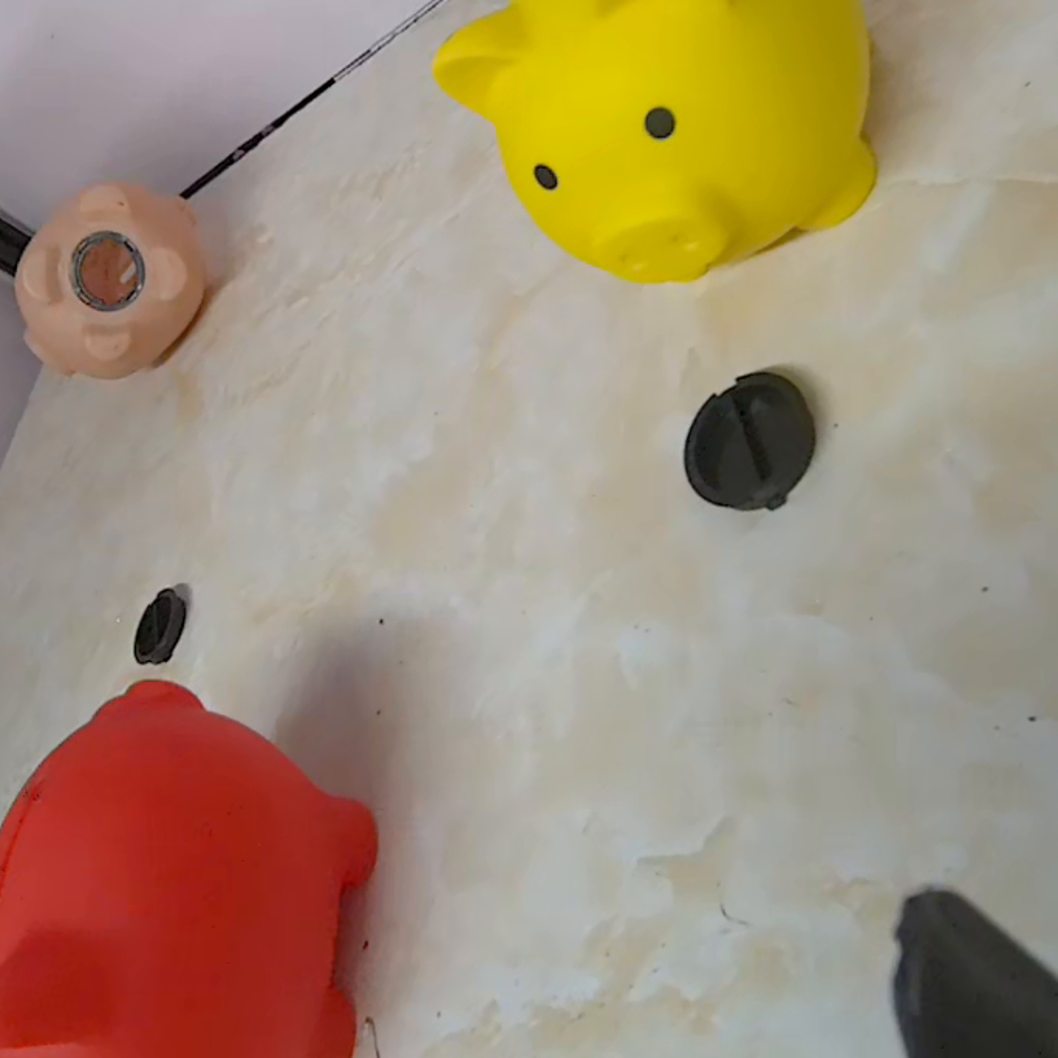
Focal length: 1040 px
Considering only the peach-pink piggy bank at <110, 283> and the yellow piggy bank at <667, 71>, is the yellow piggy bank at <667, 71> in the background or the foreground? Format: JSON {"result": "the foreground"}
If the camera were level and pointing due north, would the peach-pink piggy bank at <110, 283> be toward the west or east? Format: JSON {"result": "west"}
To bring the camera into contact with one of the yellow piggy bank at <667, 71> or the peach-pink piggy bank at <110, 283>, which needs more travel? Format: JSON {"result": "the peach-pink piggy bank"}
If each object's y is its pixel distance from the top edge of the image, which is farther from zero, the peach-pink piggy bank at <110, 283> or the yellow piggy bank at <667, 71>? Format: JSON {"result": "the peach-pink piggy bank"}
